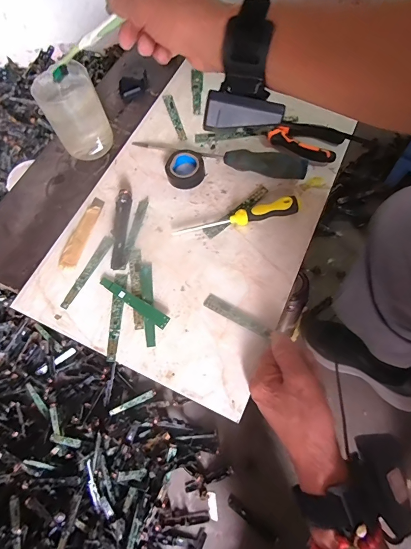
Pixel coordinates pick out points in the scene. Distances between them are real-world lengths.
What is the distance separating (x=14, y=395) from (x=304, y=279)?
0.68 metres

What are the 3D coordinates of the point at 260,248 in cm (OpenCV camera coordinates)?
(6.5, -3.2, 41.0)

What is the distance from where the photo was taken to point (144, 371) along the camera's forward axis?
36.2 cm

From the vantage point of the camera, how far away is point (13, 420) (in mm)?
740

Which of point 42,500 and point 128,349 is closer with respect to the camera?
point 128,349

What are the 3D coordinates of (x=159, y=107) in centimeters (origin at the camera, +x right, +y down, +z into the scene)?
(-7.1, -25.5, 51.8)

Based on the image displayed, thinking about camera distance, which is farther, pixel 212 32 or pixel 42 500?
pixel 42 500

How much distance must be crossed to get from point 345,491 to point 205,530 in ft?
1.76

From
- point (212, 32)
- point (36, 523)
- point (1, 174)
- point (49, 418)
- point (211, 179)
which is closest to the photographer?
point (212, 32)

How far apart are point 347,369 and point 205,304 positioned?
0.48m

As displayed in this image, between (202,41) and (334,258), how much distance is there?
68.3cm

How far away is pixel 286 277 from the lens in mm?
391

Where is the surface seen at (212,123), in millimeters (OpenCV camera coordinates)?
(6, -135, 304)

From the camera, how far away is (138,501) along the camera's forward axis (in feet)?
2.25

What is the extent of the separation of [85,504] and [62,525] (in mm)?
53

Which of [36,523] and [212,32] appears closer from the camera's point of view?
[212,32]

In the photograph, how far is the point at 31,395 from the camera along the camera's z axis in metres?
0.78

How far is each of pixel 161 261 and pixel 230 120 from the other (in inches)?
7.04

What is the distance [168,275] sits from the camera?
404 millimetres

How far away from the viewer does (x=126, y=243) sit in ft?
1.39

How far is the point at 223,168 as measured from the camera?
46.3cm

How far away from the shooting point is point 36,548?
1.999 ft

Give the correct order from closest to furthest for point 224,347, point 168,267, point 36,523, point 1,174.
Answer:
point 224,347 → point 168,267 → point 36,523 → point 1,174
